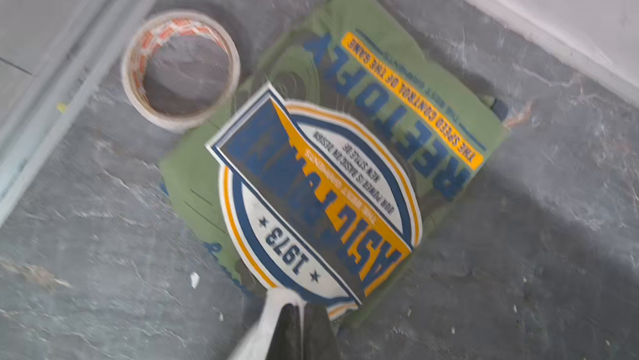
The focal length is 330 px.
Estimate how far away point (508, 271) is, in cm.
28.3
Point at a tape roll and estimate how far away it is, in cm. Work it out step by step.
Position in the image: (176, 23)
Edges: (135, 108), (222, 28)
Apparent span = sqrt((222 - 135)^2 + (108 - 28)^2) = 118 px
True span ≈ 9.0 cm
Distance from the camera = focal length * true span / apparent span = 330 * 9.0 / 118 = 25.2 cm
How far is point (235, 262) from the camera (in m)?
0.228
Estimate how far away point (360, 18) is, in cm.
25.3
